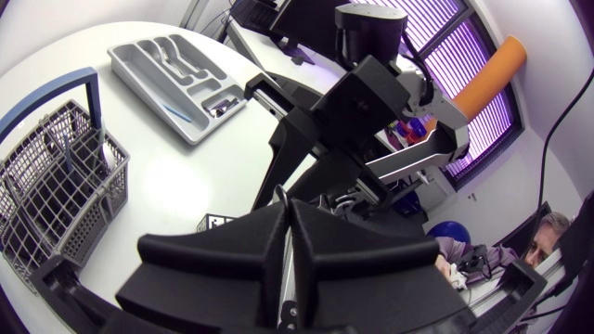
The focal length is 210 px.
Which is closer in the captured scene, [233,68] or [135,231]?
[135,231]

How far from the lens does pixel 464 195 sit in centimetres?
252.0

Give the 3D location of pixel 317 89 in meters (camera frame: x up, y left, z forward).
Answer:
(0.355, -0.169, 1.160)

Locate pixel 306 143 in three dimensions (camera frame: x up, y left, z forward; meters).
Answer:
(0.006, -0.013, 0.147)

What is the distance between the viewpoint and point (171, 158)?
0.365 m

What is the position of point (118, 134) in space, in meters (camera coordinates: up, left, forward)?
(0.034, 0.331, 0.311)

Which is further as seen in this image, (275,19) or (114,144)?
(275,19)

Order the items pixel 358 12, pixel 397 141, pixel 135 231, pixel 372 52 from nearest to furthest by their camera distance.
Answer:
1. pixel 358 12
2. pixel 372 52
3. pixel 135 231
4. pixel 397 141

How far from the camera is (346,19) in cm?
14.1

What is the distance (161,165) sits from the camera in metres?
0.341

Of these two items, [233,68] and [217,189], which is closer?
[217,189]

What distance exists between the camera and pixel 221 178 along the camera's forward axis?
0.414m

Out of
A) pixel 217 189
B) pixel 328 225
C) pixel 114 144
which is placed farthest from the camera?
pixel 217 189

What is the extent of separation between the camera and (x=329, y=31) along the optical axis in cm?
123.6

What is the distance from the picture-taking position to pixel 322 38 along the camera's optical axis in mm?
1268

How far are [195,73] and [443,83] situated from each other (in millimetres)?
2831

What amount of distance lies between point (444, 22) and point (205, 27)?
2.601 metres

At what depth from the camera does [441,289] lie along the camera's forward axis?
0.028 meters

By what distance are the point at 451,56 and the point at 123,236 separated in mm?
3100

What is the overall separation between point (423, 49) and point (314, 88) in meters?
1.886

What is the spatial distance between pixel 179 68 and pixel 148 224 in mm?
461

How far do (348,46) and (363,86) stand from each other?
68 mm

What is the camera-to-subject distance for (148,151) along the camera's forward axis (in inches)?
13.33
